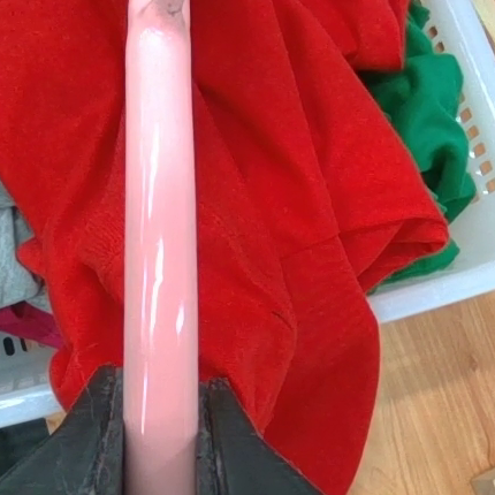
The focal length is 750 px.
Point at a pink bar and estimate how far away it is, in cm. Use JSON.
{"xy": [162, 378], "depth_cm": 11.0}
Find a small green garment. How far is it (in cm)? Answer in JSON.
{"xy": [418, 93], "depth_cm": 36.8}
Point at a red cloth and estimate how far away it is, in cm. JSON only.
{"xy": [315, 211], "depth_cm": 31.8}
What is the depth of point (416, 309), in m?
0.348
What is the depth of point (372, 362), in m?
0.353
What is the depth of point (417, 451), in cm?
44.0
